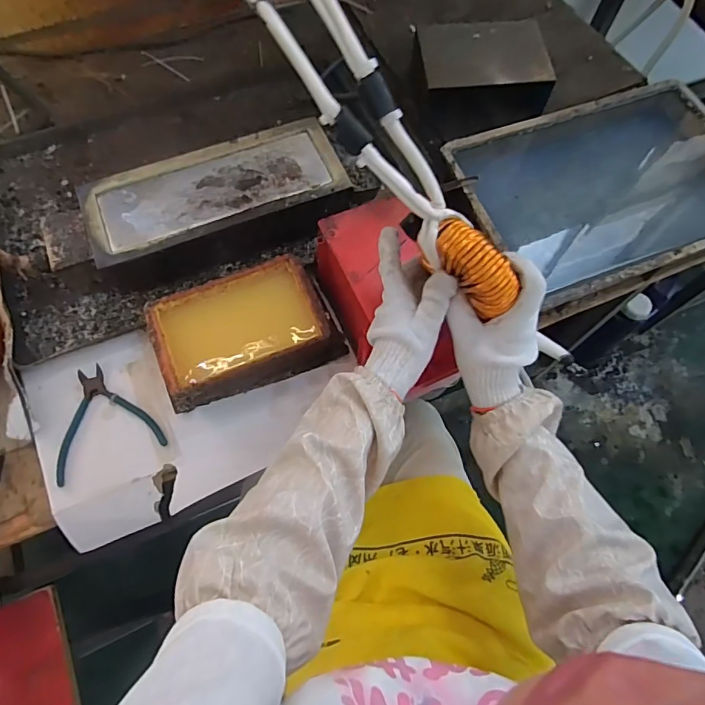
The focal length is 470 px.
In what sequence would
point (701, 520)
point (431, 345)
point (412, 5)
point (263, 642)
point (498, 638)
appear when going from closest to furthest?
point (263, 642) < point (431, 345) < point (498, 638) < point (412, 5) < point (701, 520)

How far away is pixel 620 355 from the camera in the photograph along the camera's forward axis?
149.6 cm

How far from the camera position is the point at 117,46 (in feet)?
2.901

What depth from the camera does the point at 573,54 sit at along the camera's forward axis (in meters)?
0.913

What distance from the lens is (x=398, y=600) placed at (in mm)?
521

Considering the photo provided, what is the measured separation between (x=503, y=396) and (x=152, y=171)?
1.781ft

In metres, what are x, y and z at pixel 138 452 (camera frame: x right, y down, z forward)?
(-0.261, 0.122, 0.573)

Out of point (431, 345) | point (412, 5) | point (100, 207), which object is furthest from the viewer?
point (412, 5)

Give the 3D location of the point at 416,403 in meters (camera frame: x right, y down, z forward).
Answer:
(0.092, 0.073, 0.679)

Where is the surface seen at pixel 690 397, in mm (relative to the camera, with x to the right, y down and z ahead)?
(1054, 141, 1462)

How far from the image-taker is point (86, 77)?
2.727ft

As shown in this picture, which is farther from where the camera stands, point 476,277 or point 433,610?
point 433,610

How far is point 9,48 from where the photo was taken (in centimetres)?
82.0

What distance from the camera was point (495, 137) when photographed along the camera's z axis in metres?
0.703

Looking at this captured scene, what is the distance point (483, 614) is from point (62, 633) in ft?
1.655

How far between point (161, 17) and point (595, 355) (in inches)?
54.12

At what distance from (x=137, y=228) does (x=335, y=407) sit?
1.224ft

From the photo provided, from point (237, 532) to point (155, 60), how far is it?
0.872 meters

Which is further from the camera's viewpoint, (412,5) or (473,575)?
(412,5)

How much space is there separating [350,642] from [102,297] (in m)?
0.535

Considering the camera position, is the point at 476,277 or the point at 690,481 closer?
the point at 476,277

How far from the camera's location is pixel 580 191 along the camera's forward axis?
29.78 inches

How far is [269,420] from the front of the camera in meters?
0.599
